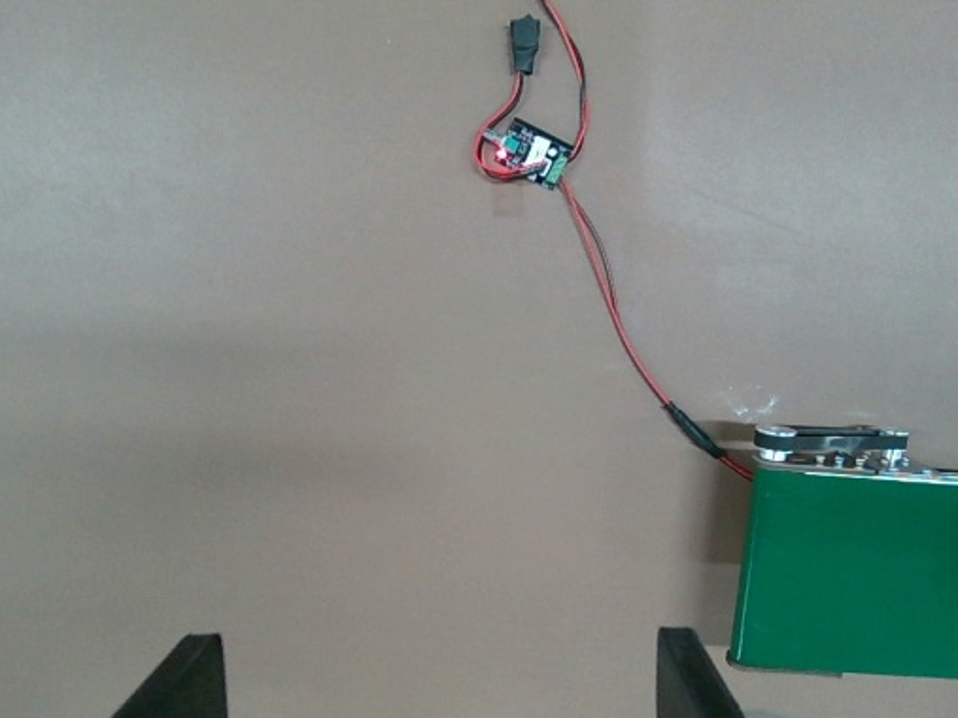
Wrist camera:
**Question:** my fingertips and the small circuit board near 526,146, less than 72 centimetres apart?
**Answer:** yep

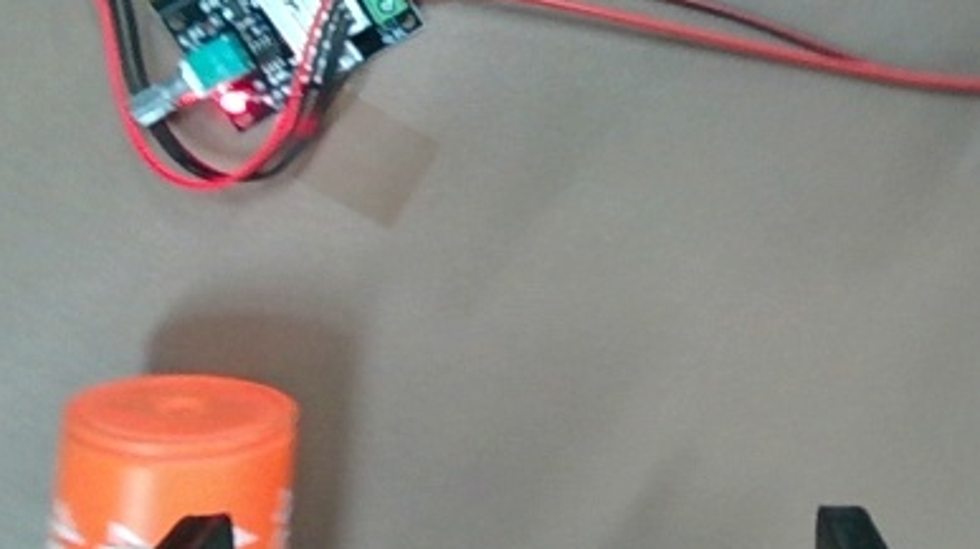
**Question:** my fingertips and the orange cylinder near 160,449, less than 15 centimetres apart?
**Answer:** yep

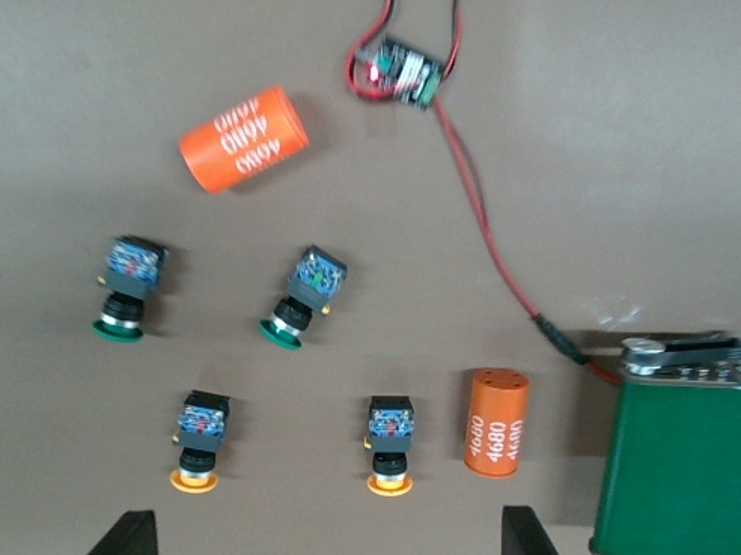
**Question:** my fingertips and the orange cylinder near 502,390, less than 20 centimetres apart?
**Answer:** nope

